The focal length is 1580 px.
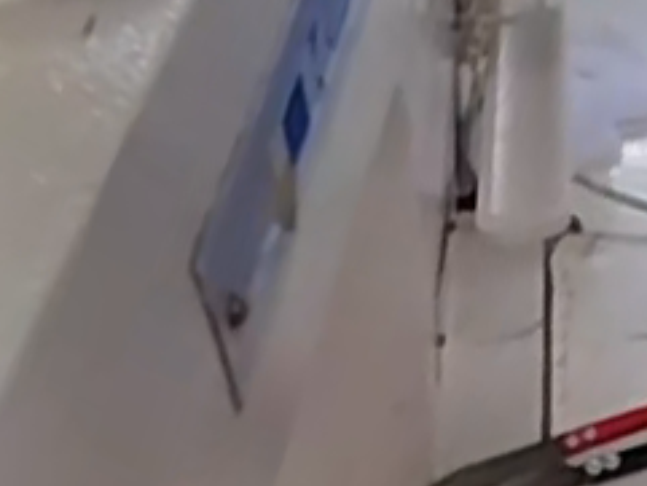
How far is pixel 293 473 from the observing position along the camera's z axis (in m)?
0.40

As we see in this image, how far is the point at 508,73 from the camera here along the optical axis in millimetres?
458

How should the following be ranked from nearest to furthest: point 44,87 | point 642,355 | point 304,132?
1. point 44,87
2. point 304,132
3. point 642,355

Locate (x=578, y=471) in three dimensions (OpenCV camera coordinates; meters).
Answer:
(0.068, 0.061, 0.417)

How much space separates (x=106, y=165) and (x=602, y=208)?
0.34 metres

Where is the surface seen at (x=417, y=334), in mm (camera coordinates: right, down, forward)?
(25, 24, 415)

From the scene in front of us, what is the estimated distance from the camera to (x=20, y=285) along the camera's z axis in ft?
0.48

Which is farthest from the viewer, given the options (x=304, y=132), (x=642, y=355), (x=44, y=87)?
(x=642, y=355)

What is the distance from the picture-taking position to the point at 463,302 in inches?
18.19

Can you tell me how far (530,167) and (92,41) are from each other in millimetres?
312

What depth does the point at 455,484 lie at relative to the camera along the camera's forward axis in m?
0.42

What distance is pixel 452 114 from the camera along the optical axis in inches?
18.22

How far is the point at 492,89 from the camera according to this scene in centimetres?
45.9

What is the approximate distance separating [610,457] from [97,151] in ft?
0.90

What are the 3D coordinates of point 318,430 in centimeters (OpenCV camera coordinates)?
(-0.1, 4.8, 40.2)

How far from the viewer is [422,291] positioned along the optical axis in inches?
16.32

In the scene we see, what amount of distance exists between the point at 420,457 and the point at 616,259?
0.377 ft

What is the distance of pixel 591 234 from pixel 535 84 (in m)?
0.06

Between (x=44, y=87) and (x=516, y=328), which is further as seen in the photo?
(x=516, y=328)

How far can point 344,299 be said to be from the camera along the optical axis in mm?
399

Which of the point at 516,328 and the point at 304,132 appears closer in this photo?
the point at 304,132

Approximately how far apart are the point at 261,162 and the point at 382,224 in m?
0.19
